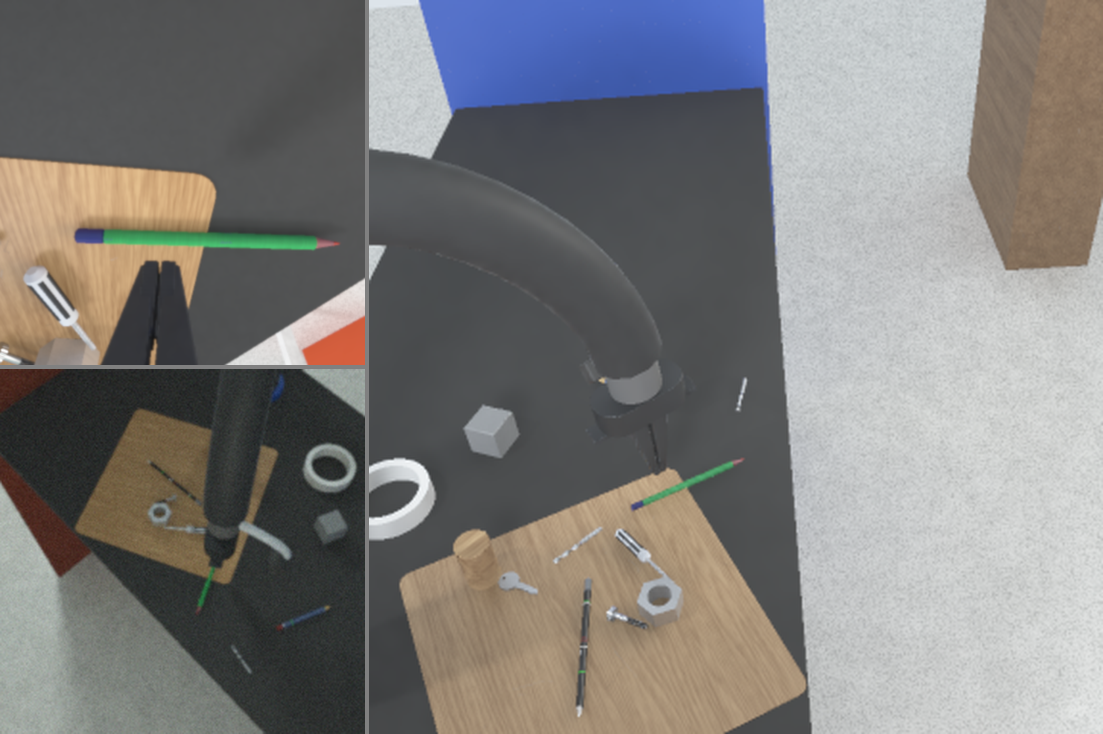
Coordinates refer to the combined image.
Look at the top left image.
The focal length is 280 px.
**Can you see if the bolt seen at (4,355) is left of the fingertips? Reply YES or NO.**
YES

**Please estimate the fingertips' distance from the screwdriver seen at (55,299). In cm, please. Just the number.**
8.1

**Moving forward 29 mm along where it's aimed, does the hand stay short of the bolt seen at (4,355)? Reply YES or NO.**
NO

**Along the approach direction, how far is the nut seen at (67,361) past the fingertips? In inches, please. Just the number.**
0.4

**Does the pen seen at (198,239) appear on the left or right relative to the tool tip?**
right

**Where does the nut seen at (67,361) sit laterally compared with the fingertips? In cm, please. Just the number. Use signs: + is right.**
-7.3

